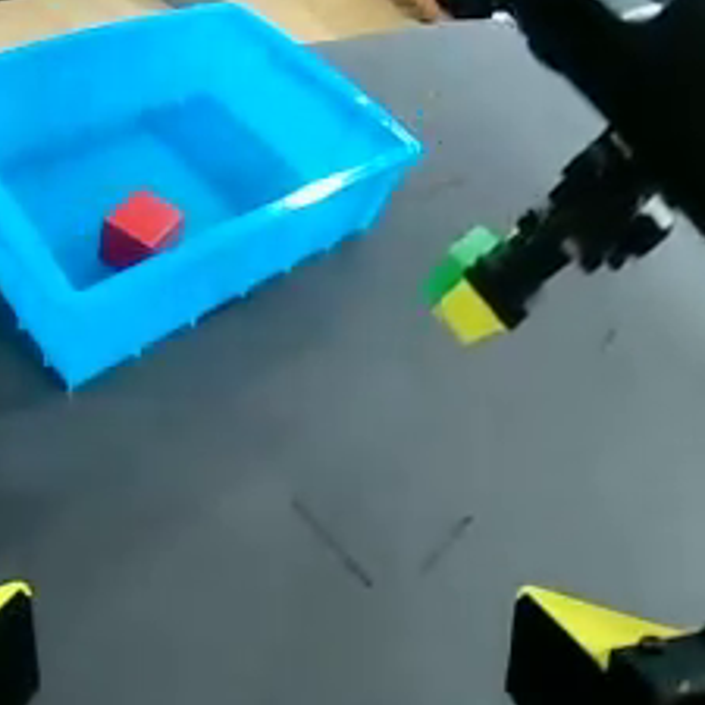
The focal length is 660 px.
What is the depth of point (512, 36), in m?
0.71
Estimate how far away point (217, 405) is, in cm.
30.5
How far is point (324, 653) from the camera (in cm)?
25.3
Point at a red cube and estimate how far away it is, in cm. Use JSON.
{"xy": [142, 227], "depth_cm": 31.0}
